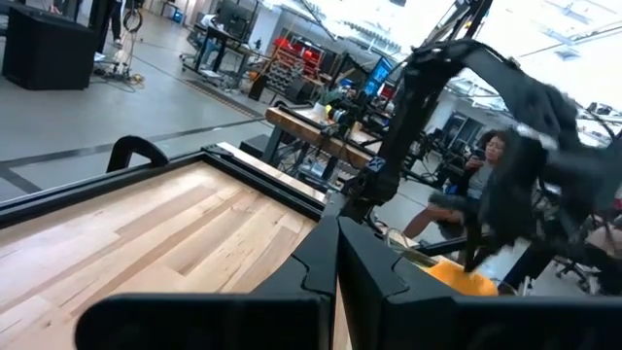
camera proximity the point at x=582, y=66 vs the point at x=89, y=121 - The point at x=89, y=121.
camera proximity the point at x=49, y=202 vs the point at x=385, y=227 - The point at x=49, y=202.
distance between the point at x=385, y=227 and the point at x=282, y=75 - 4.50 meters.
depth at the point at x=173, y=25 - 5.15 meters.
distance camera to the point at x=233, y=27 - 4.74 meters.
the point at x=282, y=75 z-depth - 4.86 meters.
